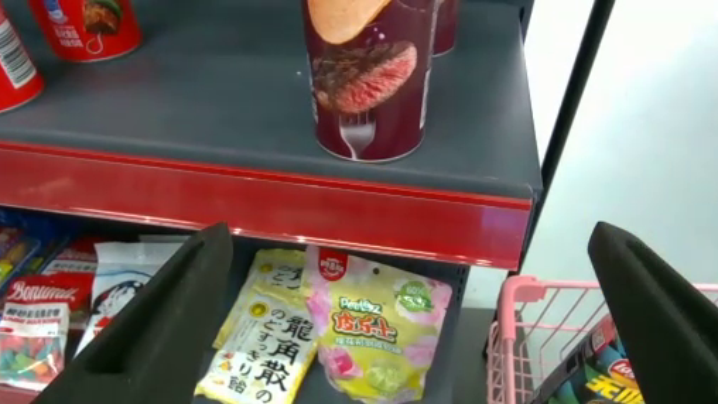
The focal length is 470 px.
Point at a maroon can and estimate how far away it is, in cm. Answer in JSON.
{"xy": [369, 36], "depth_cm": 20.1}
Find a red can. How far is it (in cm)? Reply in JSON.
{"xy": [89, 27], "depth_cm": 32.9}
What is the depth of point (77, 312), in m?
0.661
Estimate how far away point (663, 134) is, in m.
2.078
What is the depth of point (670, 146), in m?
2.039
